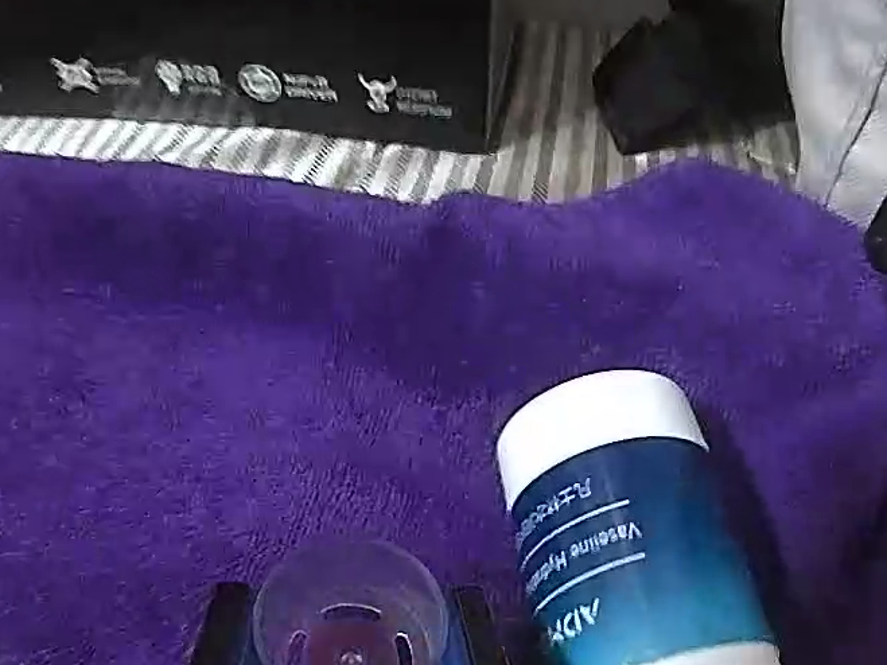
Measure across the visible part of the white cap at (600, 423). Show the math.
True size ≈ 3.2 cm
Endpoints: (497, 456), (685, 397)
Size in the image = √((685 - 497)² + (456 - 397)²) = 197 px
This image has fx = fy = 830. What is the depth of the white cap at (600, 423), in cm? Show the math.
Distance = focal length · true size / size in the image = 830 · 3.2 / 197 = 13.5 cm
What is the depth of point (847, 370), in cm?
12.9
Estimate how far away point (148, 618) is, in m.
0.14
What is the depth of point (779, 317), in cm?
13.6
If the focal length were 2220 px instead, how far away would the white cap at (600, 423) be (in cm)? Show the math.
Distance = focal length · true size / size in the image = 2220 · 3.2 / 197 = 36.1 cm
